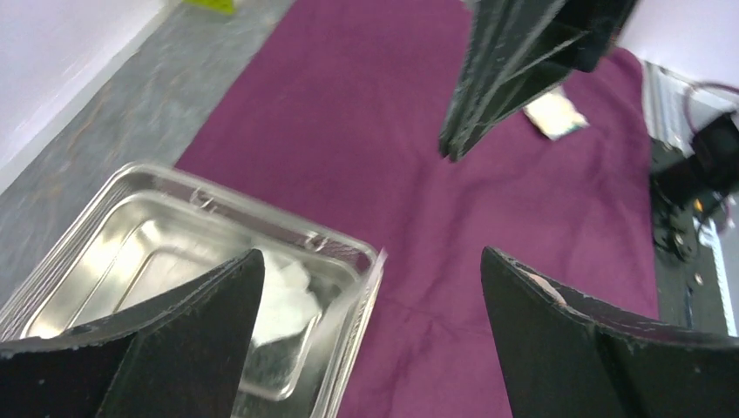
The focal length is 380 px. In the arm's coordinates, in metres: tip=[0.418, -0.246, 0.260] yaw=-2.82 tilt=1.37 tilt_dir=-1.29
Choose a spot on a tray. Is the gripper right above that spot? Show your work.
Tray: at (162, 225)
Where the gripper would land: (330, 344)
Offset right in the image: about -0.171 m
Offset up in the image: about 0.107 m
Image right, in the arm's axes = (cos(yaw), sin(yaw)) = (cos(-2.82), sin(-2.82)) = (-0.949, -0.316)
Image up, in the arm's axes = (-sin(yaw), cos(yaw)) = (0.316, -0.949)
Move = offset right * image right + offset up * image up = -0.171 * (-0.949, -0.316) + 0.107 * (0.316, -0.949) = (0.196, -0.048) m
Target = tip + move = (0.418, -0.246) + (0.196, -0.048) = (0.614, -0.294) m
Distance to move = sqrt(0.196^2 + (-0.048)^2) = 0.202 m
Lined up (within 0.02 m)? 0.202 >= 0.02, so no
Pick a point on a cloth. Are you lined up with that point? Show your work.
Cloth: at (316, 138)
Where the gripper would land: (330, 344)
Offset right in the image: about -0.027 m
Offset up in the image: about 0.243 m
Image right, in the arm's axes = (cos(yaw), sin(yaw)) = (cos(-2.82), sin(-2.82)) = (-0.949, -0.316)
Image up, in the arm's axes = (-sin(yaw), cos(yaw)) = (0.316, -0.949)
Move = offset right * image right + offset up * image up = -0.027 * (-0.949, -0.316) + 0.243 * (0.316, -0.949) = (0.102, -0.222) m
Target = tip + move = (0.418, -0.246) + (0.102, -0.222) = (0.520, -0.468) m
Distance to move = sqrt(0.102^2 + (-0.222)^2) = 0.244 m
Lined up (within 0.02 m)? 0.244 >= 0.02, so no
